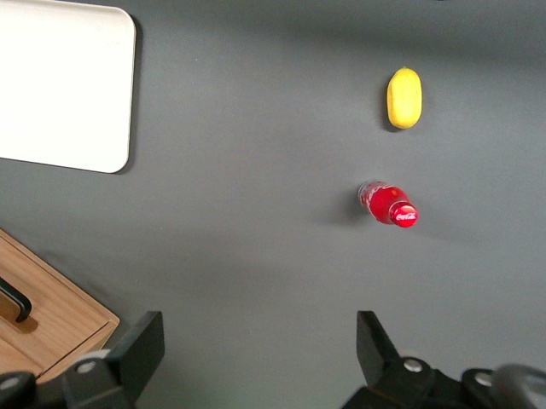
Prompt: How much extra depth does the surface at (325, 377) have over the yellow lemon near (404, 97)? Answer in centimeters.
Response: approximately 12.9 cm

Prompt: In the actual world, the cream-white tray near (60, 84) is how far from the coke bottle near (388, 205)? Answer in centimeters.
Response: approximately 55.1 cm

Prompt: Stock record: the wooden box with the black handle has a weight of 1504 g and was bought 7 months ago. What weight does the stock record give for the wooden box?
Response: 1504 g

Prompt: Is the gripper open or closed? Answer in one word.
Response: Open

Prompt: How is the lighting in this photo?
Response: Soft and fairly dim

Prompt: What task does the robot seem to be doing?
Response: It seems to be getting ready to pick up or move an item on the grey surface.

